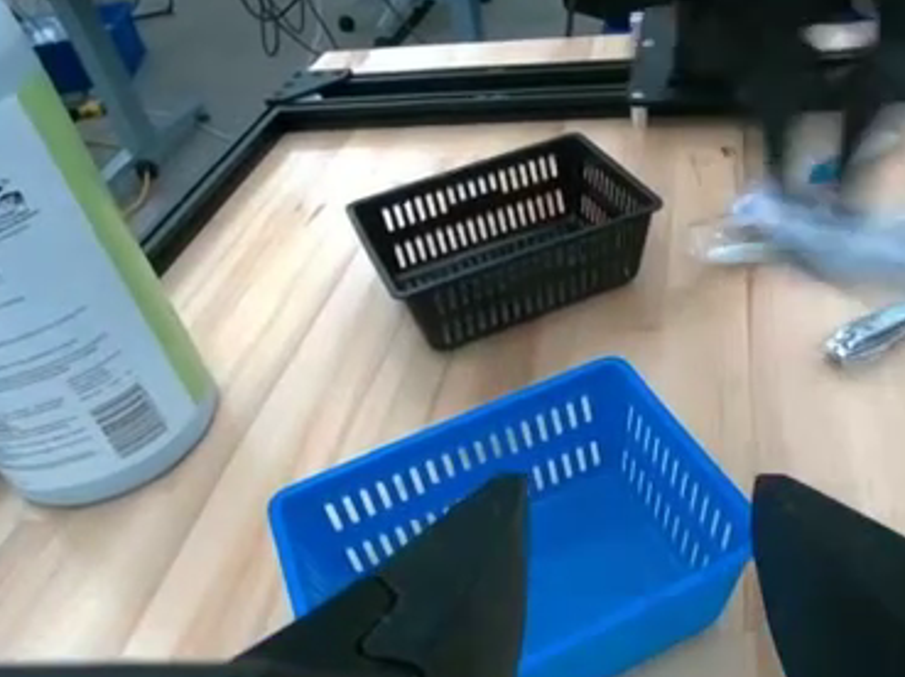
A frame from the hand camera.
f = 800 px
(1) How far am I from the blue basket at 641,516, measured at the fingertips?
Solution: 0.239 m
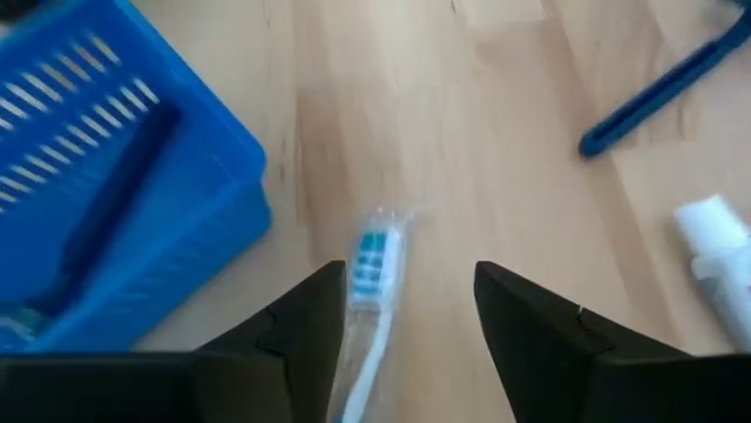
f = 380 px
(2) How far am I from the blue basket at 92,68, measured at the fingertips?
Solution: 0.165 m
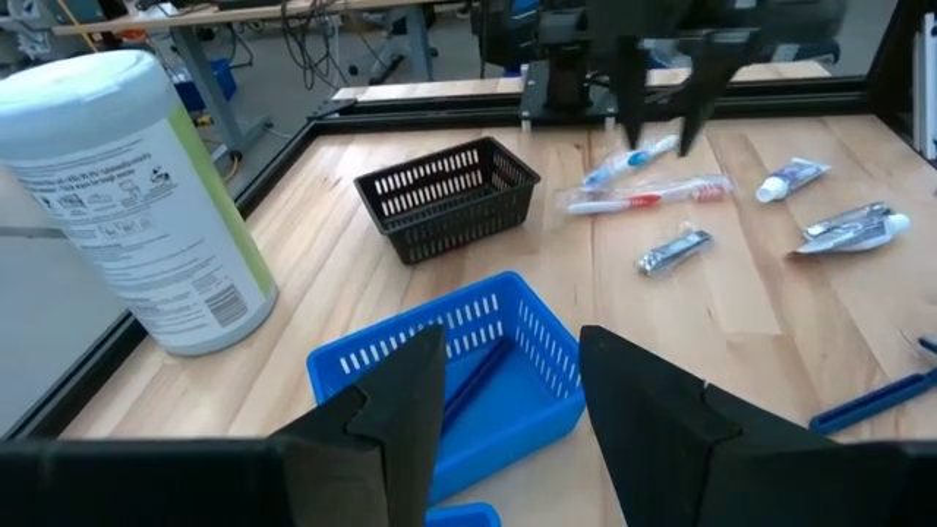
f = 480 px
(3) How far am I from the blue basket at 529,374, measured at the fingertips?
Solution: 0.238 m
